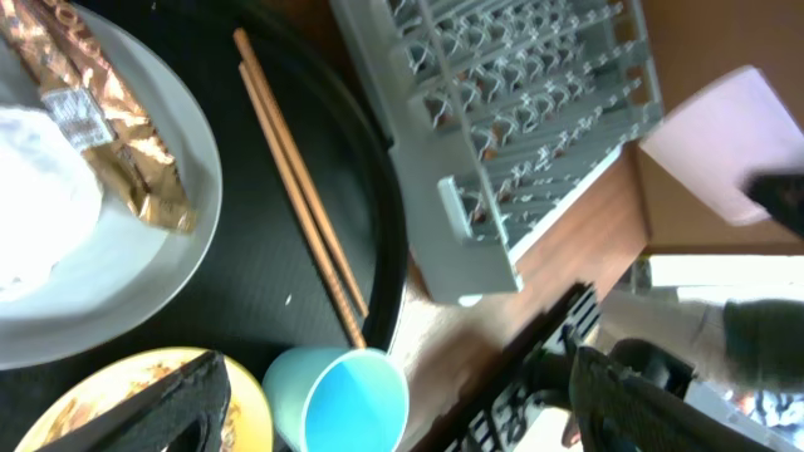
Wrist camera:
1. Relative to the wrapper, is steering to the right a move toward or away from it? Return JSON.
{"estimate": "away from"}
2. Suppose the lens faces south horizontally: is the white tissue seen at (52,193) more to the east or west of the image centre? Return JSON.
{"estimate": "east"}
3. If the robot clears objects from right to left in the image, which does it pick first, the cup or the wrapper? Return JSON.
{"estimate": "the cup"}
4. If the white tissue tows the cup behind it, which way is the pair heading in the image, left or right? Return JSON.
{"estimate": "left"}
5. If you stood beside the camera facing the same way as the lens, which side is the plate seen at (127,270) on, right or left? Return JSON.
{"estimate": "left"}
